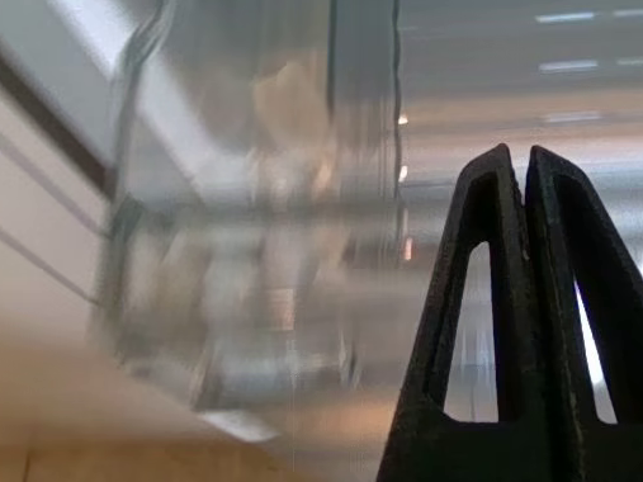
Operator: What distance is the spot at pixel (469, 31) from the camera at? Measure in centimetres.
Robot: Approx. 34.0 cm.
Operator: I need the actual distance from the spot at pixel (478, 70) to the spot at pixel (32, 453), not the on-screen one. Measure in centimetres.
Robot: Approx. 106.1 cm.
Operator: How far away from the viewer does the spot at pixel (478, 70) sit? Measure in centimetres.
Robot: Approx. 33.7 cm.
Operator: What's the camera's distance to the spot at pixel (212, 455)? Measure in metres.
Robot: Approx. 1.181 m.
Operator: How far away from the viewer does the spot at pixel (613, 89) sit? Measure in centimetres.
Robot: Approx. 33.0 cm.
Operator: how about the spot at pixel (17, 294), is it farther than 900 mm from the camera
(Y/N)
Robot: N.
